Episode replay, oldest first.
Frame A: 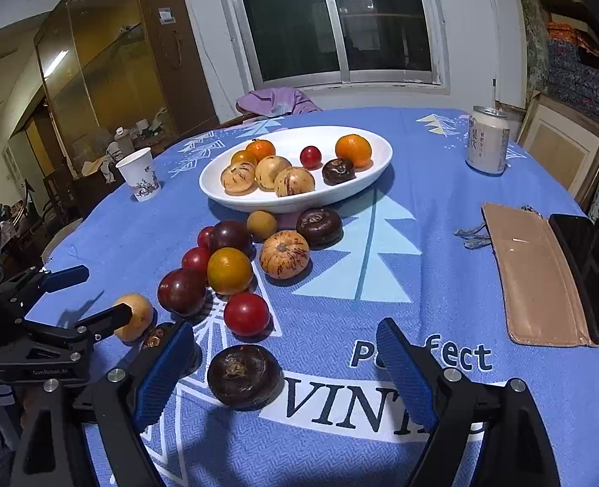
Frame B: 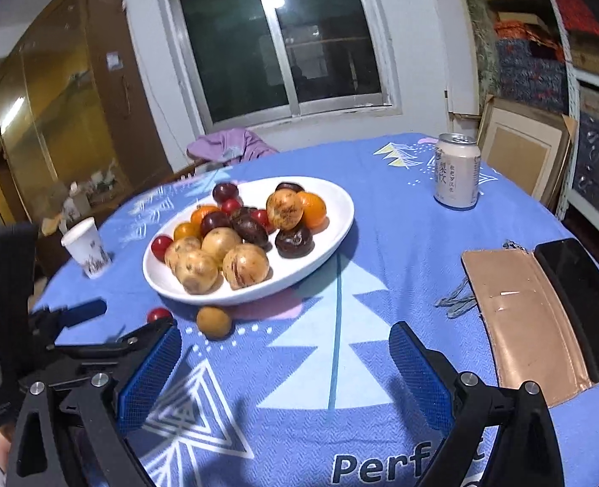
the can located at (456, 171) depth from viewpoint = 26.9 cm
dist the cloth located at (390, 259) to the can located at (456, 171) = 14.9 cm
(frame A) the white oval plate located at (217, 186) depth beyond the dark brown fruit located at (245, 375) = 20.5 cm
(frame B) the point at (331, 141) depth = 135.5 cm
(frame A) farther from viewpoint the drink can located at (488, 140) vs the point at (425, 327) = The drink can located at (488, 140)
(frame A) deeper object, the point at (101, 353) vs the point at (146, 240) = The point at (146, 240)
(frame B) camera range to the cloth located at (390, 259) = 24.8 cm
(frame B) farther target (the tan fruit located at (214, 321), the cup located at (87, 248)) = The cup
